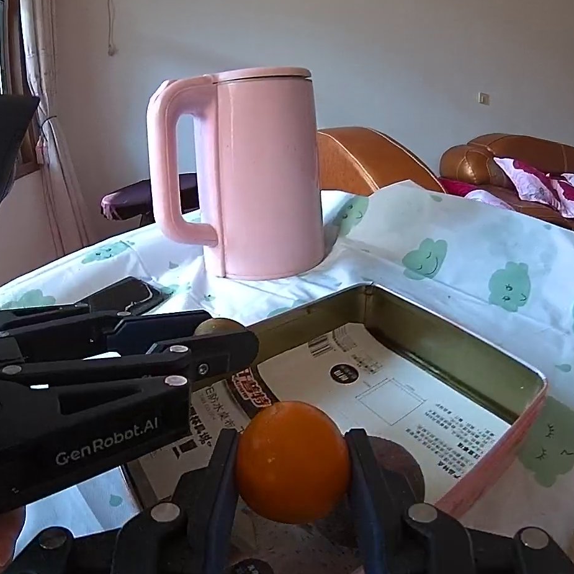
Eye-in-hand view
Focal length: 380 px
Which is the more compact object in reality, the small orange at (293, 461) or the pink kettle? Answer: The small orange.
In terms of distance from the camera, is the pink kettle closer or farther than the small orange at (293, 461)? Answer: Farther.
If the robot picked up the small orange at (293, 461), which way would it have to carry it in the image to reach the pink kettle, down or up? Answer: Up.
